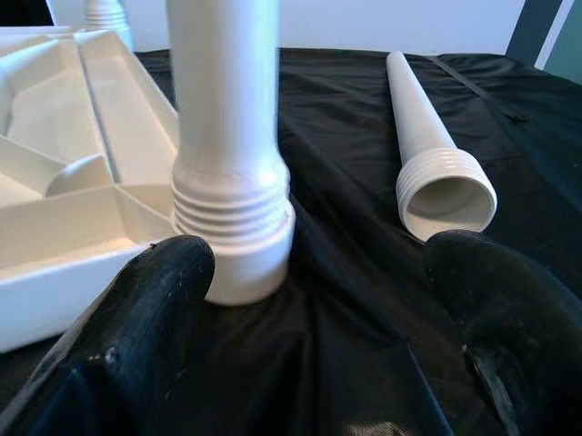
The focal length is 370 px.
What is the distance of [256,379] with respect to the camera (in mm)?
119

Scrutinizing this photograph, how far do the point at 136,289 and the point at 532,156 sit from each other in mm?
323

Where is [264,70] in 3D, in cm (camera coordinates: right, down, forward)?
(-0.9, -4.8, 12.1)

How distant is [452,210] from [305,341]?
0.382 feet

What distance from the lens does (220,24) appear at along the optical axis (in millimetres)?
108

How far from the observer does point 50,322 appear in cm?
12.8

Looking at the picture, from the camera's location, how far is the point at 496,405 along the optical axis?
0.228 ft

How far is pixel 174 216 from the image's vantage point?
156 millimetres

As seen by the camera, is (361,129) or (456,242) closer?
(456,242)

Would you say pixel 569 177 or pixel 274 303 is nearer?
pixel 274 303

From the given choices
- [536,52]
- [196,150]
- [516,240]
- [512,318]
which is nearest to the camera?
[512,318]

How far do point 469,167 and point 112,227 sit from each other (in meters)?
0.174

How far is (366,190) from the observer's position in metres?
0.229

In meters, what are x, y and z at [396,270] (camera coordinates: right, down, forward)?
(0.048, 0.025, 0.168)

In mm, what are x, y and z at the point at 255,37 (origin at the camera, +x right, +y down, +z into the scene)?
(-11, -55, 113)

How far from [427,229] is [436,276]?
10.3 centimetres

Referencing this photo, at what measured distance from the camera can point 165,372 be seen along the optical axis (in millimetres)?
68

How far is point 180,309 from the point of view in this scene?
0.246 feet

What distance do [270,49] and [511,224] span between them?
16.9cm

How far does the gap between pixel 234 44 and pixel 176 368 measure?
9.2 centimetres

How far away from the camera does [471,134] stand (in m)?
0.330

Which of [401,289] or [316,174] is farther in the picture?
[316,174]

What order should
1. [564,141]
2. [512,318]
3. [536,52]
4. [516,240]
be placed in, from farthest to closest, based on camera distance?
1. [536,52]
2. [564,141]
3. [516,240]
4. [512,318]
